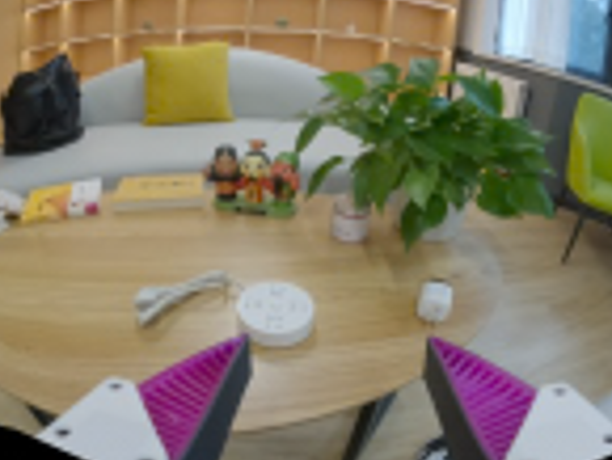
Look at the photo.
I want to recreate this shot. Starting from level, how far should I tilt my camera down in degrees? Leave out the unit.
30
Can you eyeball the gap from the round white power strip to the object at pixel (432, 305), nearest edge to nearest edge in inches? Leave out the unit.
5.6
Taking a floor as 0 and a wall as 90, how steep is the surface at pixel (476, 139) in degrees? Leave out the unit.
38
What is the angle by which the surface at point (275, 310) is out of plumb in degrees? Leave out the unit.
89
